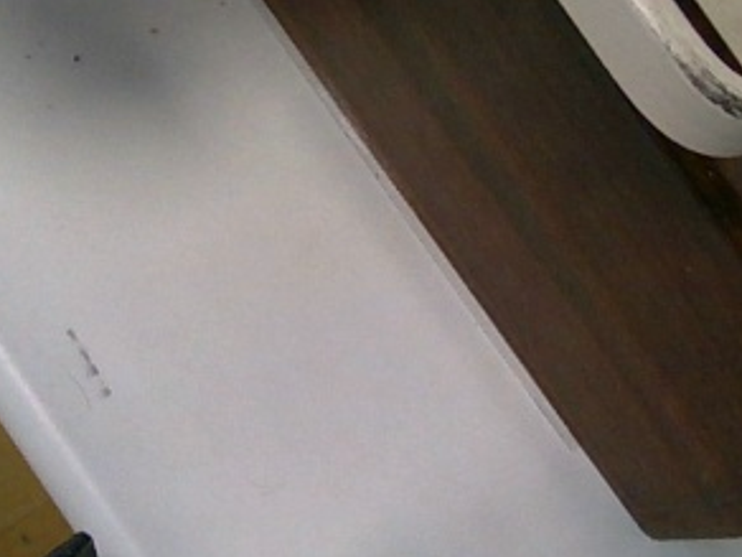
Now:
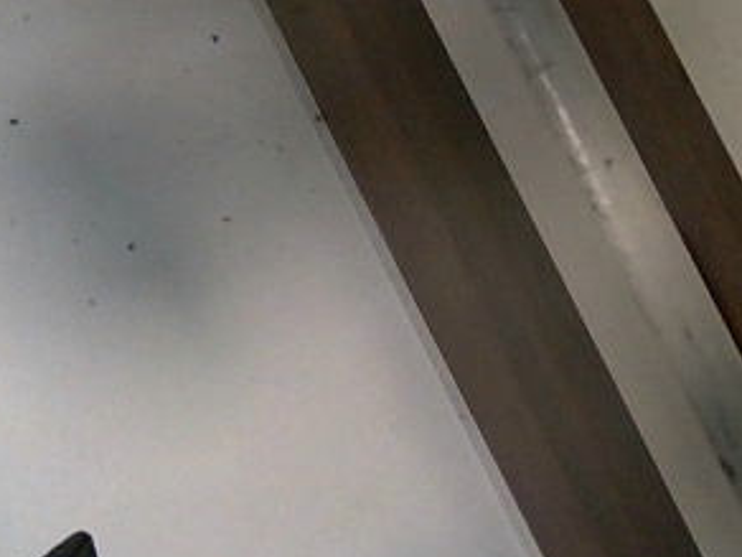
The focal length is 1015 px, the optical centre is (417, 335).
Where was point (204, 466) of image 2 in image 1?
[168, 231]
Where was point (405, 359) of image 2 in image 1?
[323, 132]
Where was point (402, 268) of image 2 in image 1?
[309, 57]
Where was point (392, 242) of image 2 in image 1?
[298, 35]
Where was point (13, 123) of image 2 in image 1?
out of view
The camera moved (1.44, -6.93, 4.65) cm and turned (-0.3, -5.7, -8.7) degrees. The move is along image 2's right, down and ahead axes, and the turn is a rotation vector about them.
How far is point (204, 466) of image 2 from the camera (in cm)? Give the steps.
Same point in image 1: (168, 231)
Lens distortion: small
Corrected for the turn = (168, 231) rotated by (0.3, 5.7, 8.7) degrees = (291, 199)
Shift in y = 199 - 466 = -267 px
Pixels from centre = 199 - 335 = -136 px
Depth = (focal length * move down - pixels from centre * move ahead) / shift = (1015 * (-6.93) - (-136) * 4.65) / (-267) = (-7033.95 - (-632.4)) / (-267) = -6401.55 / (-267) = 24.0 cm
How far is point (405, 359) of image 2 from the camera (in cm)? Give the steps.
Same point in image 1: (323, 132)
Lens distortion: small
Corrected for the turn = (323, 132) rotated by (0.3, 5.7, 8.7) degrees = (456, 123)
Shift in y = 123 - 359 = -236 px
Pixels from centre = 123 - 335 = -212 px
Depth = (focal length * move down - pixels from centre * move ahead) / shift = (1015 * (-6.93) - (-212) * 4.65) / (-236) = (-7033.95 - (-985.8)) / (-236) = -6048.15 / (-236) = 25.6 cm
